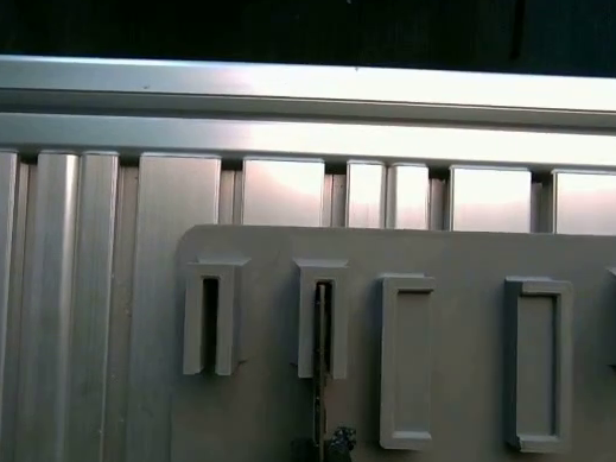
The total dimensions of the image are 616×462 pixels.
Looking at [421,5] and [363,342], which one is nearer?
[363,342]

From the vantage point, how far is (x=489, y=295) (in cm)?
17.2

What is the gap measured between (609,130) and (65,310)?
21.9 cm

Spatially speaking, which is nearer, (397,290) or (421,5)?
(397,290)

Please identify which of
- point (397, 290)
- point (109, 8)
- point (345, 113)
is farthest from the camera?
point (109, 8)

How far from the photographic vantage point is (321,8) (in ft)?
3.448

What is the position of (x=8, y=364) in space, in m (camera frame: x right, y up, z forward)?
(-0.112, -0.050, 0.168)

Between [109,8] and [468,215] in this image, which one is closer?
[468,215]

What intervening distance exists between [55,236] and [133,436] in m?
0.080

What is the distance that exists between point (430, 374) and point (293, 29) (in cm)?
101.1

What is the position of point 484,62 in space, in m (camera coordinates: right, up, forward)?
(0.386, 0.368, 1.061)

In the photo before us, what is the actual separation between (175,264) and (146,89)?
0.219 ft

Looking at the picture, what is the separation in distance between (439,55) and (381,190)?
0.985 meters

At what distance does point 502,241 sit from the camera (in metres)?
0.174

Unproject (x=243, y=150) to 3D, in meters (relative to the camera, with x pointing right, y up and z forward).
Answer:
(-0.024, 0.030, 0.178)

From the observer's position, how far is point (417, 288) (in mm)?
160

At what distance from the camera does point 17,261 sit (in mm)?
172

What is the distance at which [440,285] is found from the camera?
0.171 meters

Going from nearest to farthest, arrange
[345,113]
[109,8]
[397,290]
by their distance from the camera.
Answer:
[397,290]
[345,113]
[109,8]

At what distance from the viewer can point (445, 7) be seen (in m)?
1.067

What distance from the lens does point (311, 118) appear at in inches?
7.13

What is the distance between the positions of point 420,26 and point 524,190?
3.249ft

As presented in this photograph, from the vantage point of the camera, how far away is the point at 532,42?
3.528ft
